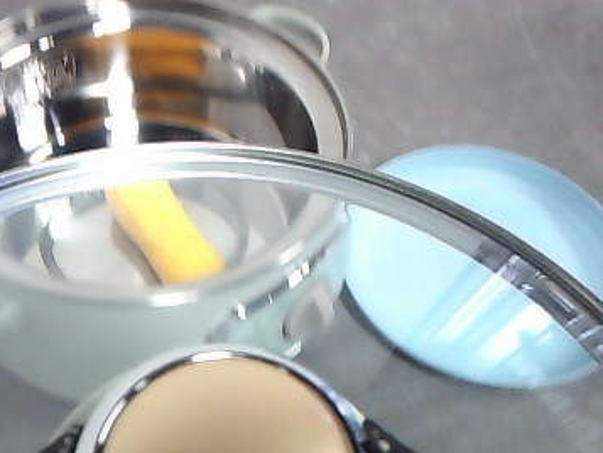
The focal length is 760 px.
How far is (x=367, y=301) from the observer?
1.676 ft

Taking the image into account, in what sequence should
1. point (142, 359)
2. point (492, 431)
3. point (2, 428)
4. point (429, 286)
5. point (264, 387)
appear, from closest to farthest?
1. point (264, 387)
2. point (142, 359)
3. point (2, 428)
4. point (492, 431)
5. point (429, 286)

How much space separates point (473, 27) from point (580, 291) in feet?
1.939

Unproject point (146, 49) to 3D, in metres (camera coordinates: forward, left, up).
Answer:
(0.495, 0.100, 0.113)

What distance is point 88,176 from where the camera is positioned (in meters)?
0.182

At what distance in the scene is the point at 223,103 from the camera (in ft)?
1.657

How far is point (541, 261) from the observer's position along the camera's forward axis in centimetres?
17.7

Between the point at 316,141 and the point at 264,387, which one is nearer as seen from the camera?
the point at 264,387

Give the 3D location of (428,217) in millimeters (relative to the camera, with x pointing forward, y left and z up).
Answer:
(184, -29, 2)

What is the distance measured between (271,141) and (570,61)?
0.338m

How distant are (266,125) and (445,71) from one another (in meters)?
0.247

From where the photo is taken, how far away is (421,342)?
0.502 metres

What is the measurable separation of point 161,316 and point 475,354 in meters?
0.249

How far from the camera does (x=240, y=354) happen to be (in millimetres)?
110

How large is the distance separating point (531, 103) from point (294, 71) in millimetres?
278

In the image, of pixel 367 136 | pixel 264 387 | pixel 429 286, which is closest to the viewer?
pixel 264 387

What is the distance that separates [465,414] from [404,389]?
3.9 centimetres

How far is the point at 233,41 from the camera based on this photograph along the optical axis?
484mm

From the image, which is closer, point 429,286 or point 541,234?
point 429,286

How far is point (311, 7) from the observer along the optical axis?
0.724 m

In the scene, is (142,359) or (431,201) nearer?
(431,201)

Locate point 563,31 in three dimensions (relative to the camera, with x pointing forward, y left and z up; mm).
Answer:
(733, -231, 172)

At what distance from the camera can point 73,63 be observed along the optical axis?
0.483m
